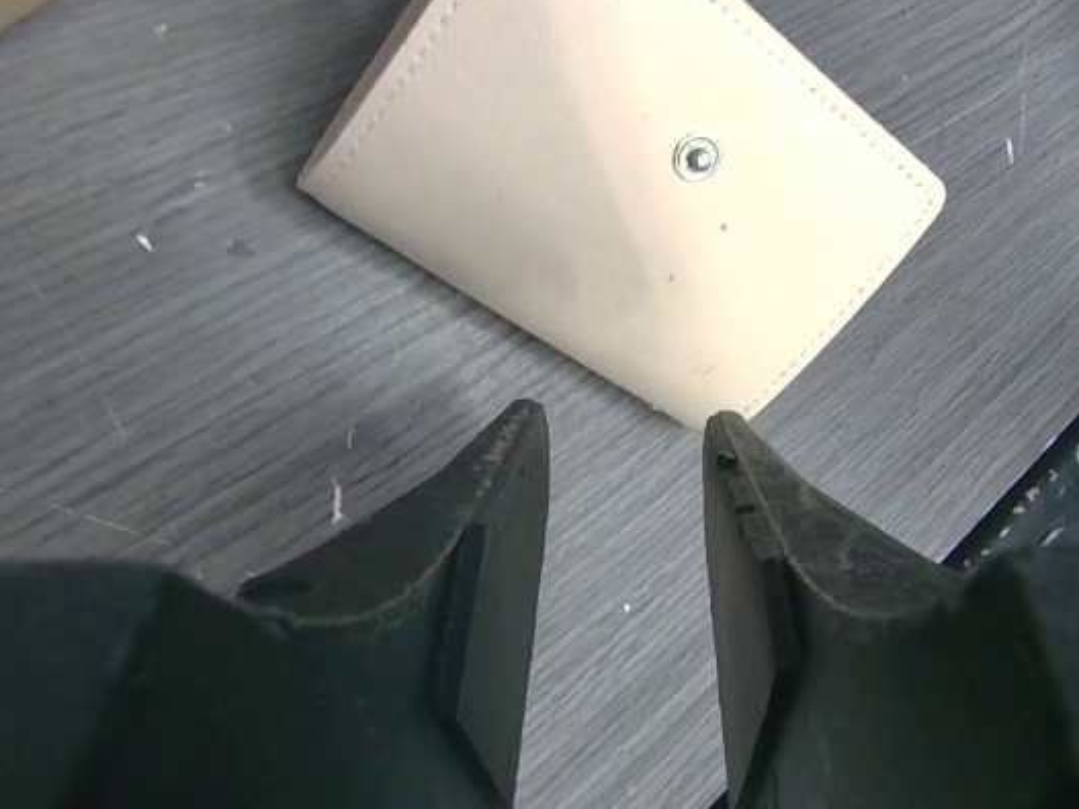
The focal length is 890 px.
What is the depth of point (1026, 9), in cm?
29.4
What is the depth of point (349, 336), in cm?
16.8
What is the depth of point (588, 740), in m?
0.195
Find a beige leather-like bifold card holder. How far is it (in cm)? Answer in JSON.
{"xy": [590, 148], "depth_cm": 14.6}
